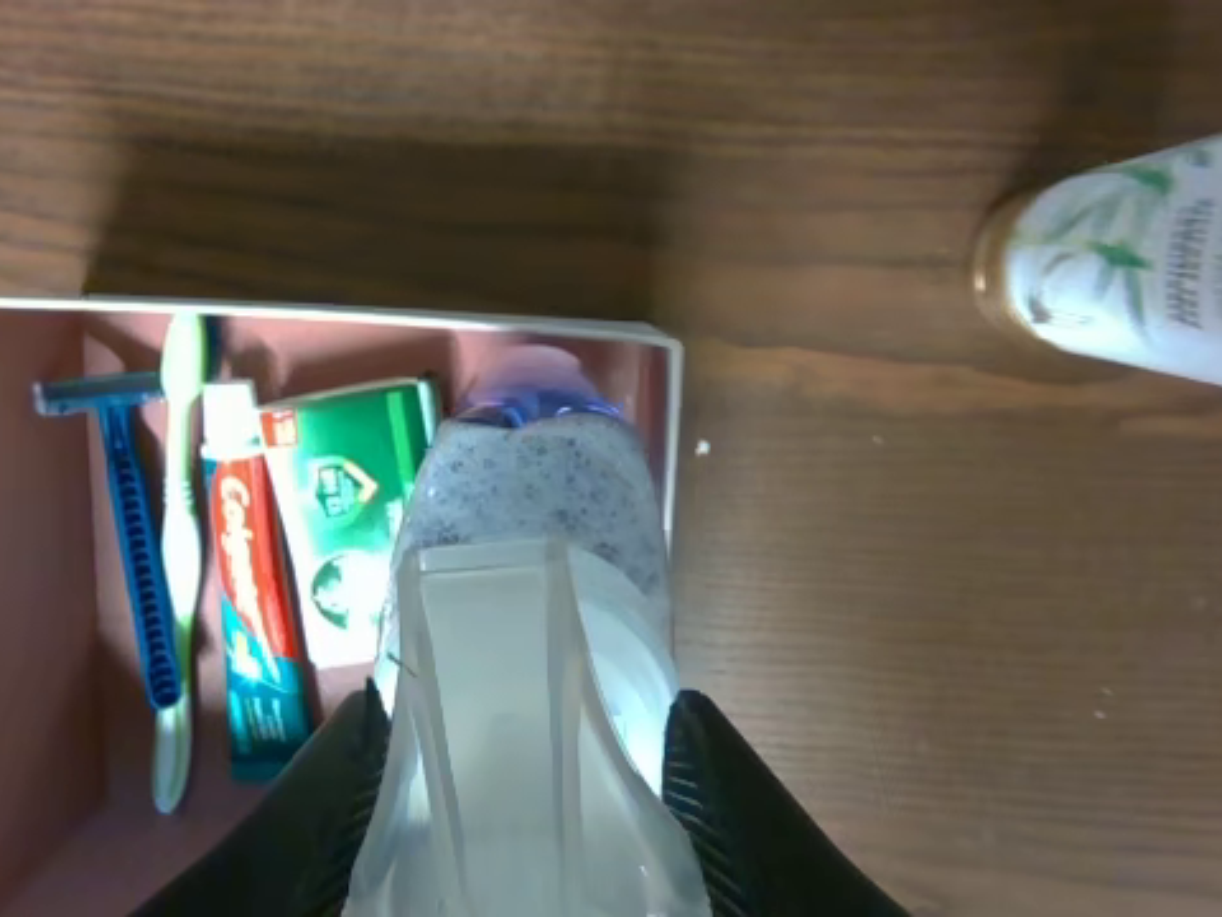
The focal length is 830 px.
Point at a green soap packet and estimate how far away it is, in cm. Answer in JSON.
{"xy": [347, 436], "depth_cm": 24.9}
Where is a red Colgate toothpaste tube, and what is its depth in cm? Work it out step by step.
Location: (268, 714)
Edges: (222, 582), (286, 577)
Size in the image = sqrt((286 - 222)**2 + (582 - 577)**2) = 64 px
Actual size ~ 2.1 cm
Depth = focal length * actual size / size in the image = 830 * 2.1 / 64 = 27.2 cm
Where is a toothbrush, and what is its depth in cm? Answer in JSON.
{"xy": [184, 340], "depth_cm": 25.7}
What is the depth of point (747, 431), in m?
0.271
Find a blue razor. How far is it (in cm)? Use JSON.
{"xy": [110, 396], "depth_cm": 26.0}
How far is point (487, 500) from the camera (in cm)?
12.5
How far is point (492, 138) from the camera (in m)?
0.258
